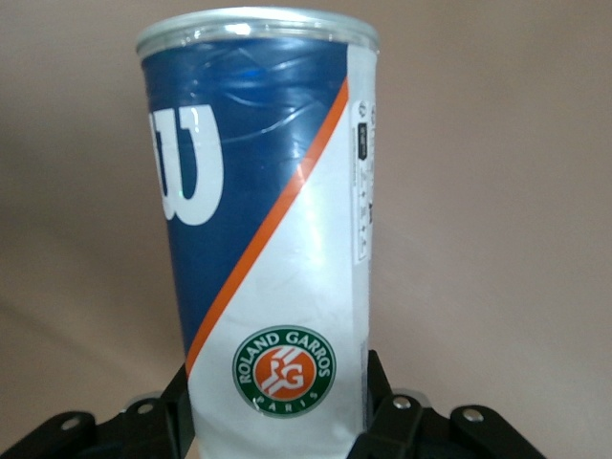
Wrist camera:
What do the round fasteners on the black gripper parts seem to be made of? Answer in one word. Metal
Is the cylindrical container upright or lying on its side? Upright
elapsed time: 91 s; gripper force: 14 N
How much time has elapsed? The elapsed time is 91 s.
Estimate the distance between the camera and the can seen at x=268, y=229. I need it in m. around 0.099 m
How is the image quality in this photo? The photo is slightly soft and grainy, with fairly dim lighting.
